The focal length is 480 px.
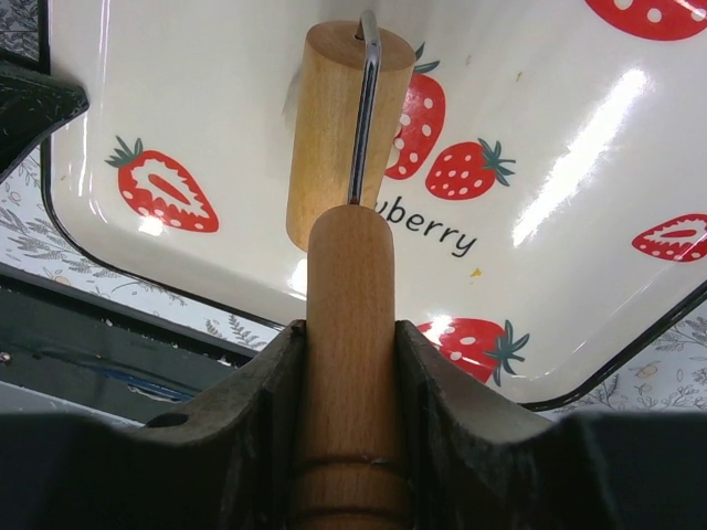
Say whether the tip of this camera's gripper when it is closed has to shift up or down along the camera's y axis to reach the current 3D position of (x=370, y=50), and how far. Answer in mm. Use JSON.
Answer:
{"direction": "up", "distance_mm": 89}

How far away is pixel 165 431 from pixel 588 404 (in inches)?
14.30

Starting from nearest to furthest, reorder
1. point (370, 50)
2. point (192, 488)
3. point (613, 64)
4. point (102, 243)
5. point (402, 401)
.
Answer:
1. point (192, 488)
2. point (402, 401)
3. point (370, 50)
4. point (613, 64)
5. point (102, 243)

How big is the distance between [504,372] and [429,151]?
176 millimetres

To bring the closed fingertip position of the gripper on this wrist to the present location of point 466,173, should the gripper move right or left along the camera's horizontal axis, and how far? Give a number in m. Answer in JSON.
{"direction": "right", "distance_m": 0.059}

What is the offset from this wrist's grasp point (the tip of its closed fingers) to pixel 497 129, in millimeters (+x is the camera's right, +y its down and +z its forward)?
(70, -85, 81)

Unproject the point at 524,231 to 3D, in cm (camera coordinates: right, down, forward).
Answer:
(9.4, -1.8, 26.3)

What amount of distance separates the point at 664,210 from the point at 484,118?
0.356 feet

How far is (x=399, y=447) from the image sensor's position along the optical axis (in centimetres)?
10.7

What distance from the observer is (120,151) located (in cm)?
25.9

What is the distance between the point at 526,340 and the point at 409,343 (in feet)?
0.724

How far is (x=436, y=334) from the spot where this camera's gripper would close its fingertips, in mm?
180

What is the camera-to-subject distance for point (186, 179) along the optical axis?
0.265m

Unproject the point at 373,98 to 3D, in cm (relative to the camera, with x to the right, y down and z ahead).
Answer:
(0.7, -5.5, 15.7)

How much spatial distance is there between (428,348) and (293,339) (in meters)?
0.034

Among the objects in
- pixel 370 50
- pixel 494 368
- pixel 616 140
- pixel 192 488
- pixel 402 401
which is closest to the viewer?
pixel 192 488

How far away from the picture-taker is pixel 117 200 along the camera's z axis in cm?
27.9

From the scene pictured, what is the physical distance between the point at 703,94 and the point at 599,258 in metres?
0.094

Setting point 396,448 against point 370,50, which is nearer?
point 396,448

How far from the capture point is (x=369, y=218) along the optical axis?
0.152 m

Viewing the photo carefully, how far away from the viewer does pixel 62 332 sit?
0.358 m

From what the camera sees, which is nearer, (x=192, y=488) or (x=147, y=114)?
(x=192, y=488)

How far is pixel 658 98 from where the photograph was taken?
8.40 inches

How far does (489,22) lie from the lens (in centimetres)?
20.3

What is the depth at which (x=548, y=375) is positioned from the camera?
1.083ft

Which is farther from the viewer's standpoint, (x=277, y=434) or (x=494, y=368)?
(x=494, y=368)

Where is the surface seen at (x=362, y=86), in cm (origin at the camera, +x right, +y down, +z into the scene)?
(0.3, -5.8, 15.6)
